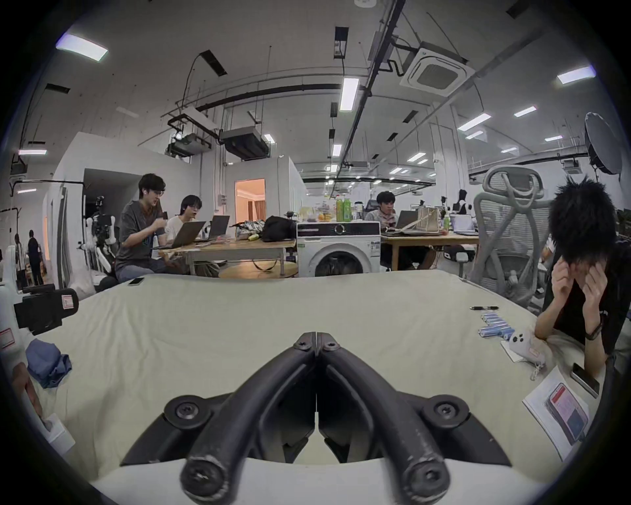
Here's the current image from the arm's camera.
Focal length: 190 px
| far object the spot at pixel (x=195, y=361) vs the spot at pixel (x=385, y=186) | The spot at pixel (x=385, y=186). |
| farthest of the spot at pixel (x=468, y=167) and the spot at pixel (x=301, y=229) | The spot at pixel (x=468, y=167). |
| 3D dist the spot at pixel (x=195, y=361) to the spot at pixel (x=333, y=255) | 1.08 m. |
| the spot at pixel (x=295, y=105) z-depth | 5.08 m. |
